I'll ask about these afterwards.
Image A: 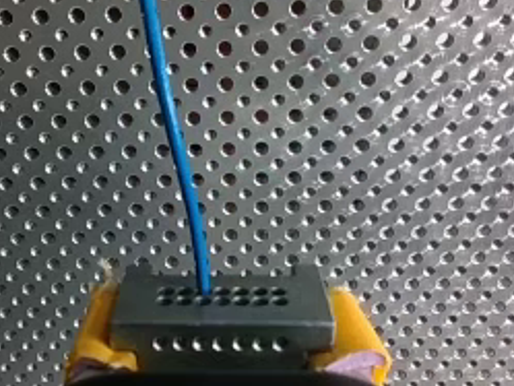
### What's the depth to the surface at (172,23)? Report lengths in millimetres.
The camera is 342 mm from the surface at (172,23).

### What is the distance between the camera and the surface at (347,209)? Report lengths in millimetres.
Maybe 398 mm.

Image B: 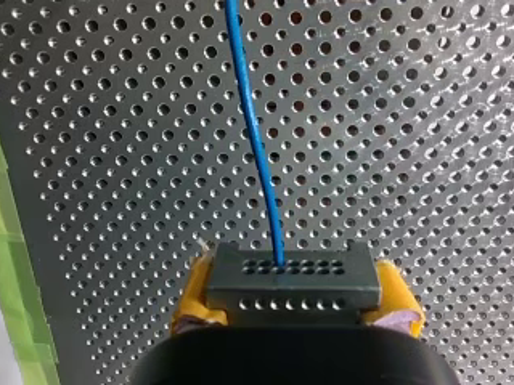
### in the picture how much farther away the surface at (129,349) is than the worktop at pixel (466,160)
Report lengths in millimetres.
I'd say 119 mm.

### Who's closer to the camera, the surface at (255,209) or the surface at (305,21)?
The surface at (305,21) is nearer the lens.

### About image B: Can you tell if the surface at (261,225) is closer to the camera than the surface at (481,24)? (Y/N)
N

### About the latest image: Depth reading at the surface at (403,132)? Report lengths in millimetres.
359 mm, roughly.

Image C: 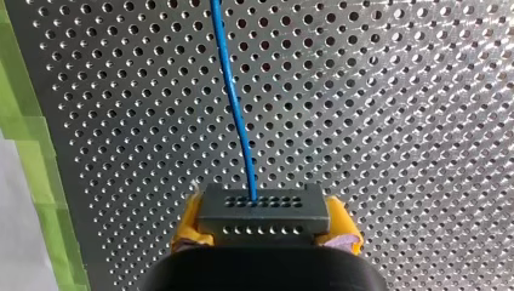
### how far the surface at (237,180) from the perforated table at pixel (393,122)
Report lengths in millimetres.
Somewhere around 175 mm.

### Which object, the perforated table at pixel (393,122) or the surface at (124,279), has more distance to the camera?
The surface at (124,279) is the more distant one.

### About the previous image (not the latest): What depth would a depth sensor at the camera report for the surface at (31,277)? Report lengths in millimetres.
The depth is 450 mm.

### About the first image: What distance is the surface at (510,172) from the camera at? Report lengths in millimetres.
The surface at (510,172) sits about 390 mm away.

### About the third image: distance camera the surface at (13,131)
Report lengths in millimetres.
388 mm from the camera.

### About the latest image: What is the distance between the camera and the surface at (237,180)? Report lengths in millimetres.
Roughly 406 mm.

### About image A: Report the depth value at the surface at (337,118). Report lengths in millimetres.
Around 370 mm.

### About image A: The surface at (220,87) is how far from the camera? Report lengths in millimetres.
That's 360 mm.

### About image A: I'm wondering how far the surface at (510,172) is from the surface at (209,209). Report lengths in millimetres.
Straight line: 185 mm.

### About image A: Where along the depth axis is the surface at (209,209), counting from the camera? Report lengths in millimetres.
Roughly 394 mm from the viewpoint.

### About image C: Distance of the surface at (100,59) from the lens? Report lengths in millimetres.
The depth is 351 mm.

